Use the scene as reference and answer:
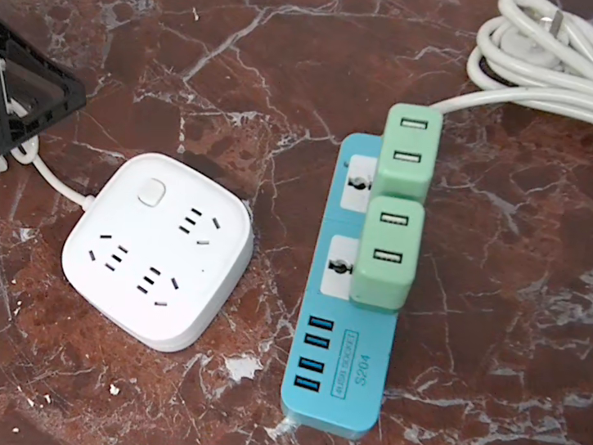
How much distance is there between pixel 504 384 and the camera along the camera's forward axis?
32.1 cm

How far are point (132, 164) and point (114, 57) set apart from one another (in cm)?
11.8

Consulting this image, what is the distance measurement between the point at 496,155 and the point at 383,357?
0.504 feet

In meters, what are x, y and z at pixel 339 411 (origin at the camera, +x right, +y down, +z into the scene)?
(0.019, 0.090, 0.282)

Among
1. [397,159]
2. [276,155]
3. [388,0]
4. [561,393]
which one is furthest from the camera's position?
[388,0]

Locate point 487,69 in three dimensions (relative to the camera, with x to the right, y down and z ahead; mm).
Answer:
(117, -90, 405)

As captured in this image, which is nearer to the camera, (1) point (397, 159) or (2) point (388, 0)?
(1) point (397, 159)

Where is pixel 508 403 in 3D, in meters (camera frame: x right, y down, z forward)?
(0.108, 0.092, 0.316)

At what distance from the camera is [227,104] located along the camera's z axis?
15.69 inches

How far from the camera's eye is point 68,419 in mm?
304

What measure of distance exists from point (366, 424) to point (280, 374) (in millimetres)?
60

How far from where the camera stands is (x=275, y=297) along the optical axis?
0.339 m

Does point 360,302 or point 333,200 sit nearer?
point 360,302

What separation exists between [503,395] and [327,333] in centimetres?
10.0

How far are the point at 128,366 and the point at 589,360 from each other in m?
0.254

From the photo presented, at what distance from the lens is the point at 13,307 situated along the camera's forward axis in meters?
0.333

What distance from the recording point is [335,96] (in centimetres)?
40.0

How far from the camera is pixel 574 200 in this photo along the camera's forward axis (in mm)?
367

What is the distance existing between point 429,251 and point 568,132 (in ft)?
0.371

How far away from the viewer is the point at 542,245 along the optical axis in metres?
0.355

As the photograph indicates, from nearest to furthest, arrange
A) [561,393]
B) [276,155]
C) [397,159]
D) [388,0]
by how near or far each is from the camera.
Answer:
[397,159] → [561,393] → [276,155] → [388,0]

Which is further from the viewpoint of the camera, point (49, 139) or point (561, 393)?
point (49, 139)

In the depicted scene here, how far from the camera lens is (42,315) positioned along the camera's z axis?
331mm
